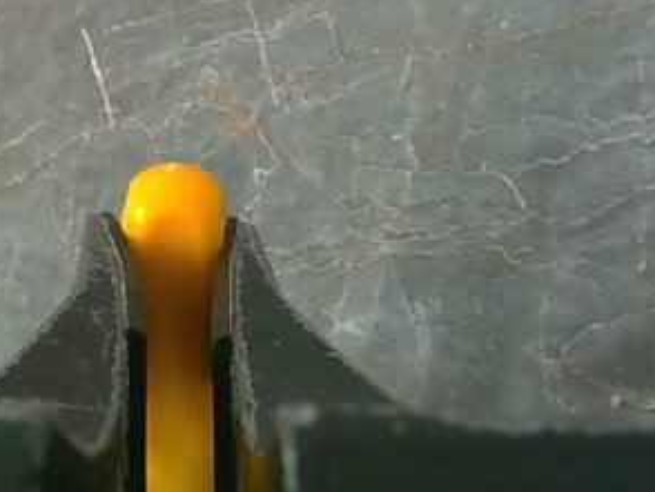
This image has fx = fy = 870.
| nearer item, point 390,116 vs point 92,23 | point 390,116 |
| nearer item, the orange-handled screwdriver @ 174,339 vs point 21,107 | orange-handled screwdriver @ 174,339 |
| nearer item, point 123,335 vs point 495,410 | point 123,335 |
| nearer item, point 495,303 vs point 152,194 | point 152,194 |
